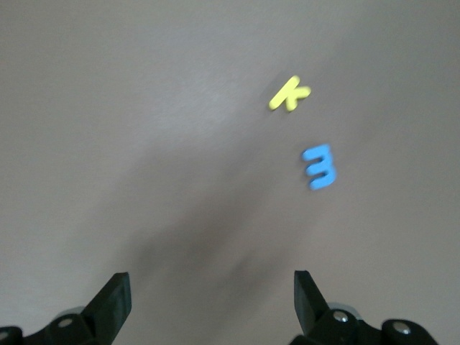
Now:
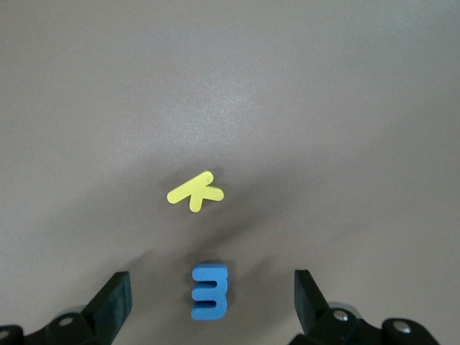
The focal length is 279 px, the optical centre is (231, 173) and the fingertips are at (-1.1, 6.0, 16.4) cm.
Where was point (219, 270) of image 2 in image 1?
[321, 148]
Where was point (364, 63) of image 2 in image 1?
out of view
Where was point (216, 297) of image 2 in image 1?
[325, 167]
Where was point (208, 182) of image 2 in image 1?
[297, 83]
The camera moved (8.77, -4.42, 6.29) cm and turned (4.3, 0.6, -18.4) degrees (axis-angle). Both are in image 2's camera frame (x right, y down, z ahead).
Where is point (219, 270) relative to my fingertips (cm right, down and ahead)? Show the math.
Same point in image 1: (321, 148)
Lens distortion: small
Corrected for the turn = (321, 148) rotated by (-4.3, -0.6, 18.4) degrees = (318, 198)
Parallax in x = 318 - 219 = 99 px
Pixels from centre = 318 - 231 = 87 px
Depth = (focal length * move right - pixels from centre * move ahead) / parallax = (279 * 8.77 - 87 * 6.29) / 99 = (2446.83 - 547.23) / 99 = 1899.6 / 99 = 19.2 cm
Right of the camera = (x - centre x) * depth / focal length = (219 - 231) * 19.2 / 279 = -0.8 cm
Down from the camera = (y - centre y) * depth / focal length = (270 - 173) * 19.2 / 279 = 6.7 cm
Offset = (right, down, depth) - fingertips = (-0.8, 6.7, 19.2) - (-1.1, 6.0, 16.4) = (0.3, 0.7, 2.8) cm
Is that point where the fingertips would close? no
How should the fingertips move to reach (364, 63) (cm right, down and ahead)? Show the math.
Same point in image 1: out of view, so can't triangulate
Depth ≈ 19.6 cm
Right of the camera ≈ 9.5 cm
Down from the camera ≈ -7.8 cm
Offset = (right, down, depth) - fingertips = (9.5, -7.8, 19.6) - (-1.1, 6.0, 16.4) = (10.6, -13.8, 3.2) cm
Is that point where the fingertips would close? no
